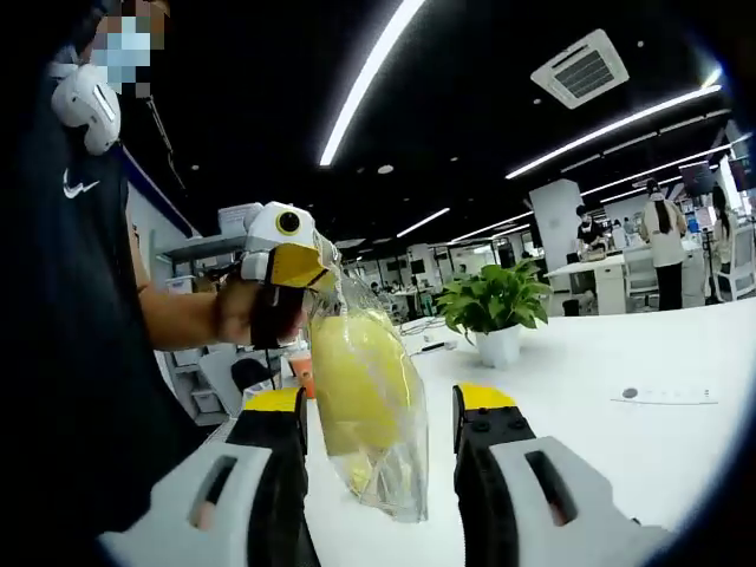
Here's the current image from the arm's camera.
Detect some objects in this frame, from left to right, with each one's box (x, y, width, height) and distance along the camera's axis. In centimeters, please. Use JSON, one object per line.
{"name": "grey metal shelf", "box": [156, 234, 90, 29], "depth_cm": 193.9}
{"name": "white storage box", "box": [165, 275, 30, 19], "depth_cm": 171.9}
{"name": "white storage box", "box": [172, 348, 30, 18], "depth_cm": 173.0}
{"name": "white storage box", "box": [191, 389, 31, 24], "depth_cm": 179.1}
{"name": "grey metal shelf", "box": [195, 411, 34, 15], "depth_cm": 176.3}
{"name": "white chair", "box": [198, 348, 44, 69], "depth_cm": 109.7}
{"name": "white storage box", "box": [217, 204, 35, 31], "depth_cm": 203.6}
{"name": "orange container", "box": [288, 352, 27, 47], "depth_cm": 75.5}
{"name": "green potted plant", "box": [437, 259, 115, 110], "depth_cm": 59.9}

